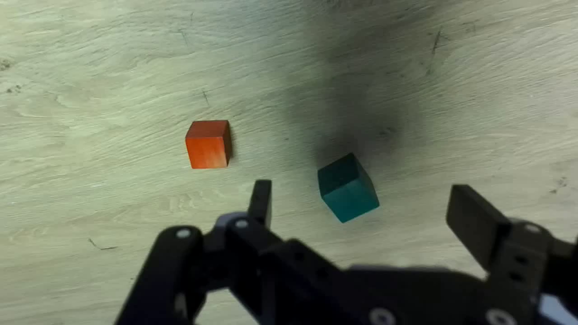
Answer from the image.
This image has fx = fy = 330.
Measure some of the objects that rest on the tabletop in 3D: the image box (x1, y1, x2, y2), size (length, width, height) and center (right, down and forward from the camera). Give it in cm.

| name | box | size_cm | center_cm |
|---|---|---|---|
| orange cube | [185, 121, 232, 169] | [4.4, 4.3, 3.2] | [-8.2, -2.2, 35.6] |
| teal cube | [317, 153, 379, 223] | [5.3, 4.8, 5.2] | [6.6, 2.5, 37.9] |

